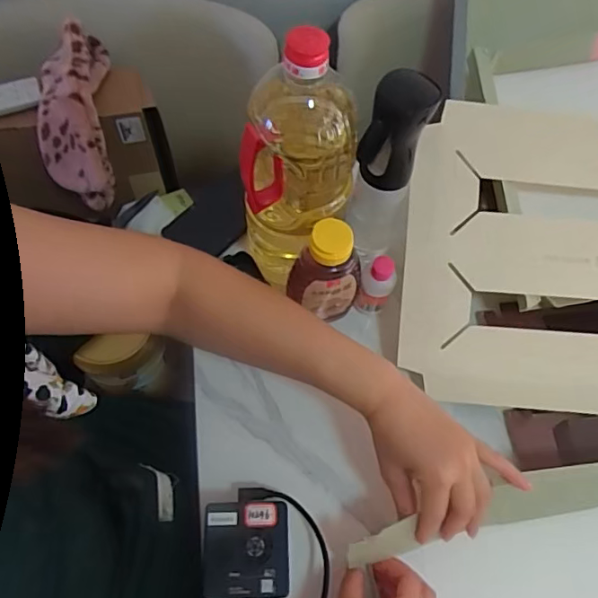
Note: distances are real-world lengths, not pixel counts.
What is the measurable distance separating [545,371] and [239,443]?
0.33 m

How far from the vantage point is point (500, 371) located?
54.4cm

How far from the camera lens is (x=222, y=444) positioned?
0.54 meters

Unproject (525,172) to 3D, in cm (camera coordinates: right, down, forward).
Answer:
(23.9, -13.3, 54.5)

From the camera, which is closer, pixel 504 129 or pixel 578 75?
pixel 504 129

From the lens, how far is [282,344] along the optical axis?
0.45 meters

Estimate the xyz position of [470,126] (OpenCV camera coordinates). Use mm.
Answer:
(182, -183, 548)

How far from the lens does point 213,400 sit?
555mm

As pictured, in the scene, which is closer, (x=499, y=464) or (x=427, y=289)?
(x=499, y=464)

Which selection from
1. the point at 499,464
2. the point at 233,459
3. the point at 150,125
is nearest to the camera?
the point at 499,464

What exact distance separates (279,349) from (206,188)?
0.58 metres

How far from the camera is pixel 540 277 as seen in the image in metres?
0.54

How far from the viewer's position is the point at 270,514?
462 mm

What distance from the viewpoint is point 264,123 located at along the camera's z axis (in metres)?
0.46

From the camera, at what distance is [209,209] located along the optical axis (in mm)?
974

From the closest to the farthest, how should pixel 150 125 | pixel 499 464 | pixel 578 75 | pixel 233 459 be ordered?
1. pixel 499 464
2. pixel 233 459
3. pixel 578 75
4. pixel 150 125

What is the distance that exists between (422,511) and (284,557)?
126 millimetres

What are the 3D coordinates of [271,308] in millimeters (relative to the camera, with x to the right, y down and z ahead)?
(-24, 8, 454)

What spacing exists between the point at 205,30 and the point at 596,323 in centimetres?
64.9

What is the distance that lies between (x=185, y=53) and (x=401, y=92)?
0.49 meters

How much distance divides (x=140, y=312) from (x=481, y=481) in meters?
0.32

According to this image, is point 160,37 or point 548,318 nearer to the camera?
point 548,318

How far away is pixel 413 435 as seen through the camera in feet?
1.41
